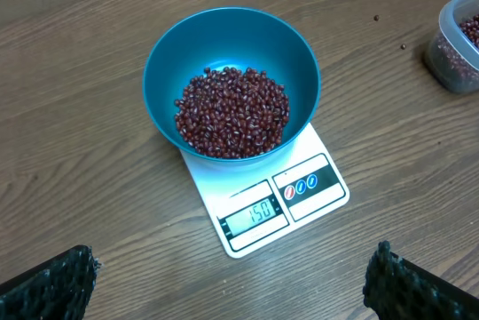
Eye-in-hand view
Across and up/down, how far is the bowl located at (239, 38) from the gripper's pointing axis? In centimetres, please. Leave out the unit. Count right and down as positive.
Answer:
(0.4, -5.3)
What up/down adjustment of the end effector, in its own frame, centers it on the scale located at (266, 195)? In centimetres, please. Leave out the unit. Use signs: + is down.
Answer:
10.3
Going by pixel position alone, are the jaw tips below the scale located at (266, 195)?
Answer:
yes
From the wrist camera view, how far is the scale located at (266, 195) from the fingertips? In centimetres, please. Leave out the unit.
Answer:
22.7
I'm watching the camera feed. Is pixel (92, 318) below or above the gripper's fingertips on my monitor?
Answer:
below
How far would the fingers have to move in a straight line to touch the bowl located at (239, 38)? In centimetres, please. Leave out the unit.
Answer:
28.8
